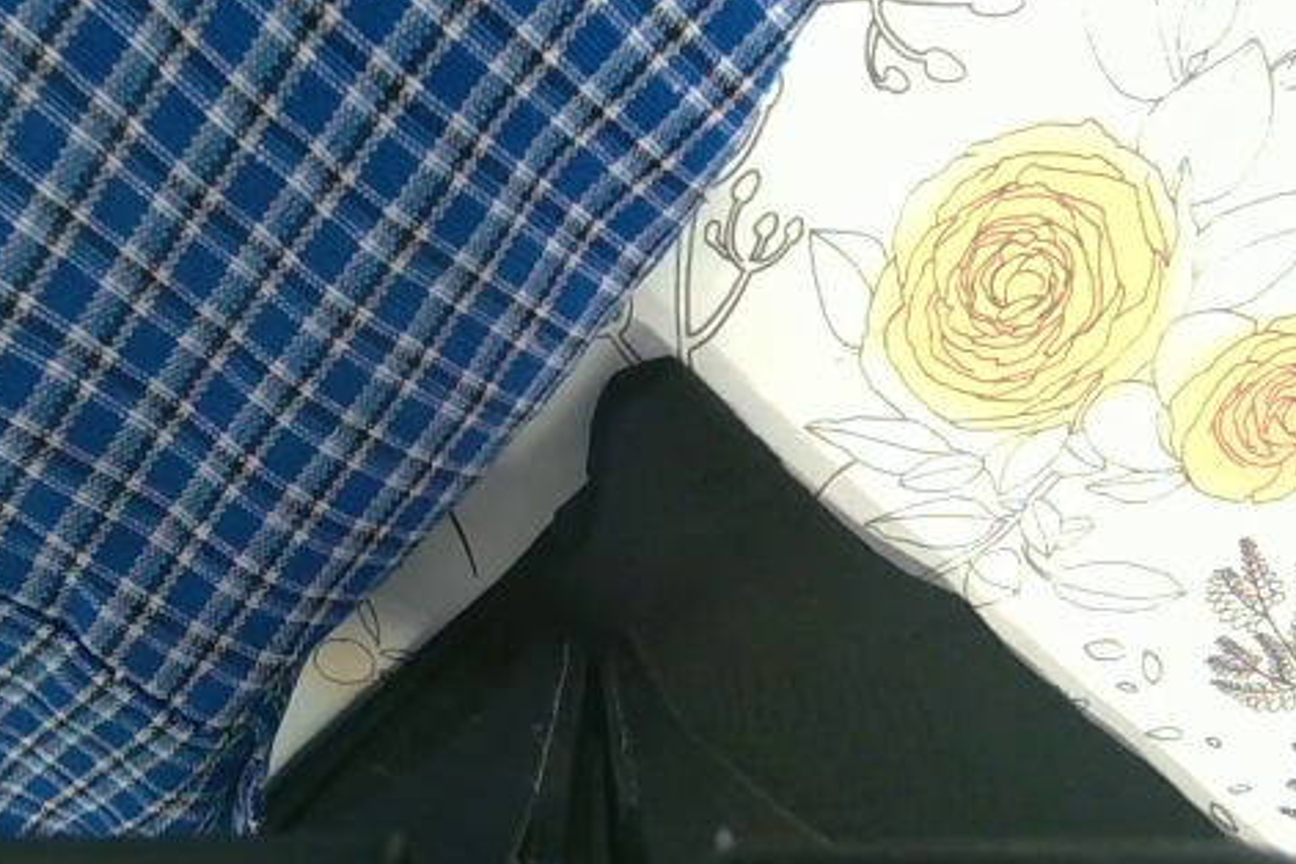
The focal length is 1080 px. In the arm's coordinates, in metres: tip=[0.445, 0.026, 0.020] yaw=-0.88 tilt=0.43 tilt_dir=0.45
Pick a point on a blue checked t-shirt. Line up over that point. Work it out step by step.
Blue checked t-shirt: pixel (193, 193)
Going straight down, the gripper lands at: (587, 652)
Gap right in the image ≈ -0.033 m
Gap up in the image ≈ 0.068 m
Image right, in the arm's axes = (cos(yaw), sin(yaw)) = (cos(-0.88), sin(-0.88)) = (0.637, -0.771)
Image up, in the arm's axes = (-sin(yaw), cos(yaw)) = (0.771, 0.637)
Move = gap right · image right + gap up · image up = -0.033 · (0.637, -0.771) + 0.068 · (0.771, 0.637) = (0.031, 0.069) m
Target = tip + move = (0.445, 0.026) + (0.031, 0.069) = (0.476, 0.095) m
Length of the move = √(0.031² + 0.069²) = 0.076 m
Lined up before the move (within 0.02 m)? 0.076 ≥ 0.02, so no
